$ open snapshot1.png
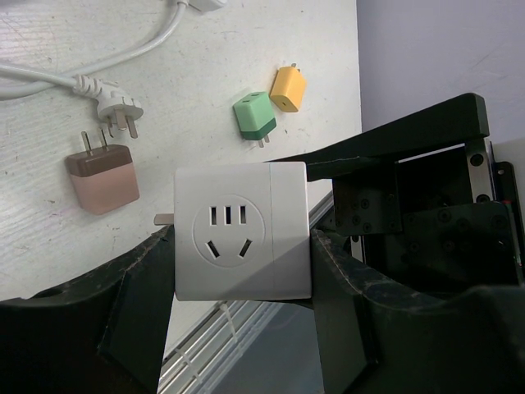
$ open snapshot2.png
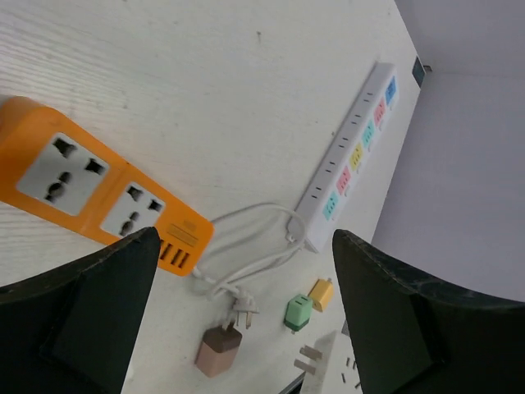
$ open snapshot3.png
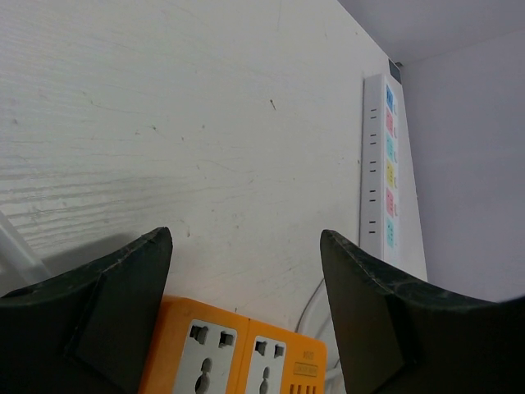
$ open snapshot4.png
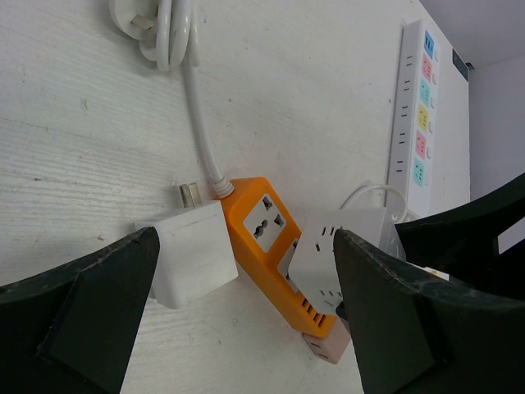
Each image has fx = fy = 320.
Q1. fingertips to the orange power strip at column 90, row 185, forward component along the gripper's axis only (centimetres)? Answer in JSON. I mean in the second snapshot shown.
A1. {"answer_cm": 3.4}

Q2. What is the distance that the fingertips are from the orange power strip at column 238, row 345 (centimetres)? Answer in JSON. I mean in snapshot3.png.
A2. {"answer_cm": 5.7}

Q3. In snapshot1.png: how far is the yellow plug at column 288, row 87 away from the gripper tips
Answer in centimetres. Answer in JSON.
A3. {"answer_cm": 30.3}

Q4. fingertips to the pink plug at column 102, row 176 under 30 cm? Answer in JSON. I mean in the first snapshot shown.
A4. {"answer": true}

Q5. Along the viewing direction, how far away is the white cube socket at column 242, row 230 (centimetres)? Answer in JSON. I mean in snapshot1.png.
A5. {"answer_cm": 13.4}

